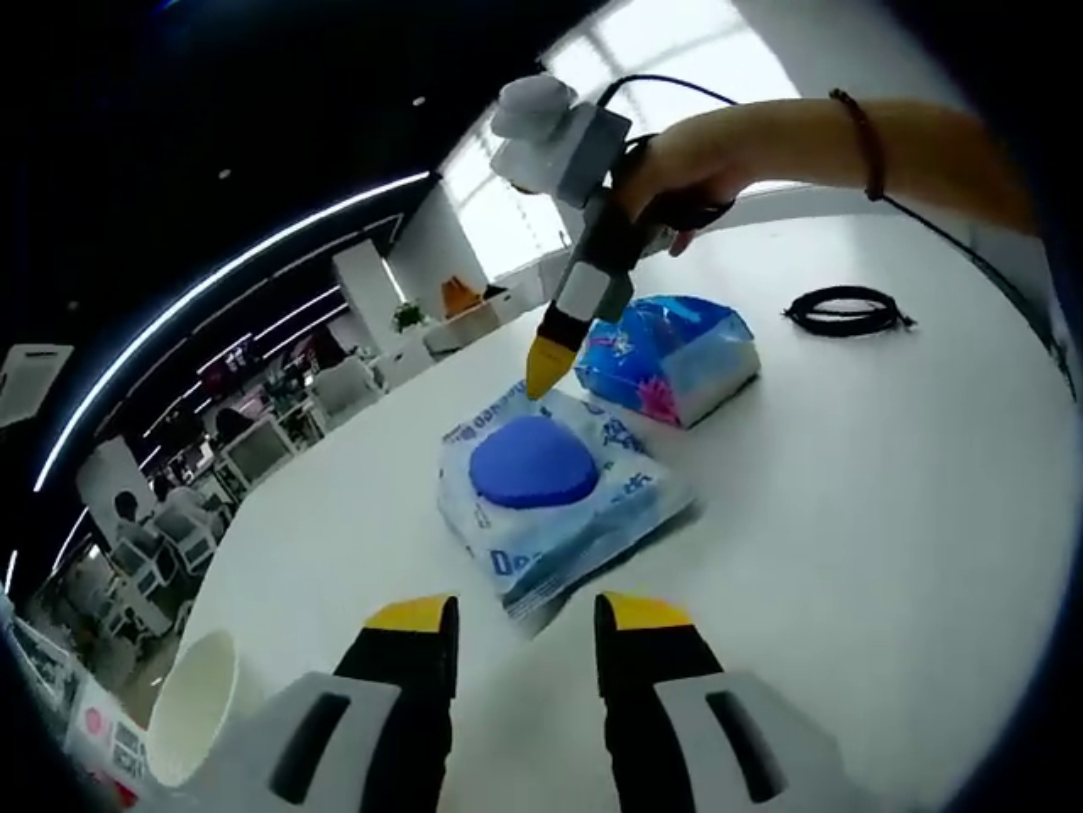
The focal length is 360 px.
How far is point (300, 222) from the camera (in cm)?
299.2
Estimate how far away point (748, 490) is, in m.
0.16
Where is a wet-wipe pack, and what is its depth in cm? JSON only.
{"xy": [535, 551], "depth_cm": 16.3}
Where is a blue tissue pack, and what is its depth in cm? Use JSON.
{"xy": [679, 354], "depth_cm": 21.8}
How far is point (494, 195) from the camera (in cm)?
345.2
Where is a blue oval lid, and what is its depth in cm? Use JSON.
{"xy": [532, 464], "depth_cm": 23.6}
